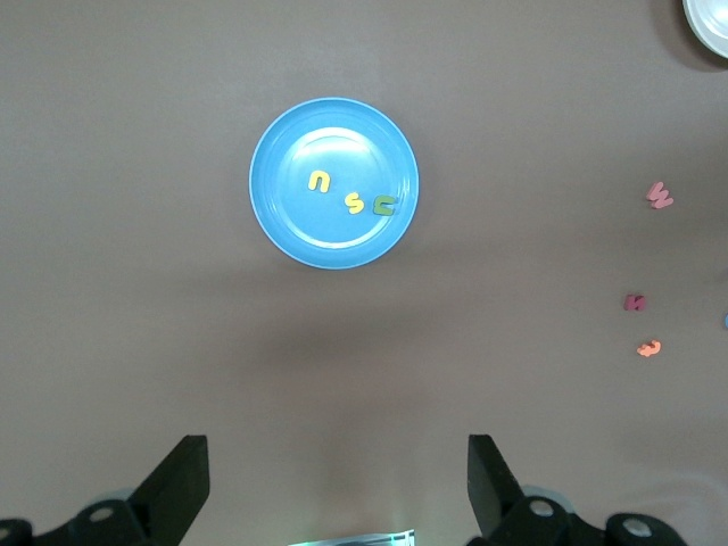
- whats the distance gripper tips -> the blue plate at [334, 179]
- about 41.2 cm
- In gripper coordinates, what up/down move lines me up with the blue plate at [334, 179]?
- up by 14.9 cm
